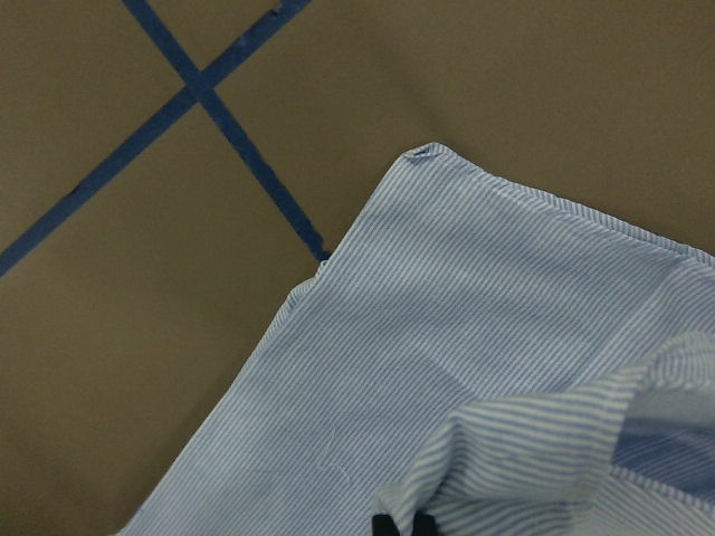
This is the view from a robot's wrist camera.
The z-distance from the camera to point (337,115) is 10 inches.
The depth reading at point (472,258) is 10 inches.
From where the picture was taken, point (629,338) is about 10 inches away.
